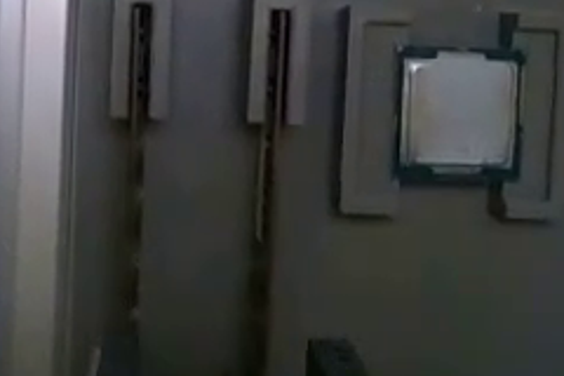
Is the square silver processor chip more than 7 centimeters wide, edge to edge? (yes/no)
No.
